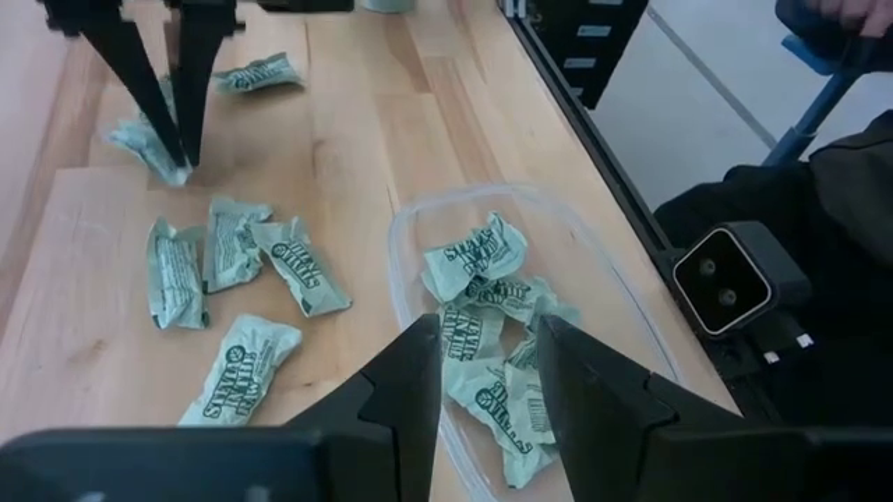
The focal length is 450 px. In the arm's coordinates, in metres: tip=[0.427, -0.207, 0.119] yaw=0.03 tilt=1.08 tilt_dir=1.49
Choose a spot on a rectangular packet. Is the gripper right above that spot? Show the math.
Rectangular packet: at (258, 343)
Spot straight below the gripper: (427, 462)
Error right in the picture ≈ -0.076 m
Error up in the picture ≈ 0.041 m
Picture right, in the arm's axes = (cos(yaw), sin(yaw)) = (cos(0.03), sin(0.03)) = (1.000, 0.030)
Picture up, in the arm's axes = (-sin(yaw), cos(yaw)) = (-0.030, 1.000)
Move = error right × picture right + error up × picture up = -0.076 × (1.000, 0.030) + 0.041 × (-0.030, 1.000) = (-0.077, 0.039) m
Goal = tip + move = (0.427, -0.207) + (-0.077, 0.039) = (0.350, -0.168) m
Length of the move = √((-0.077)² + 0.039²) = 0.086 m
Lined up (within 0.02 m)? 0.086 ≥ 0.02, so no
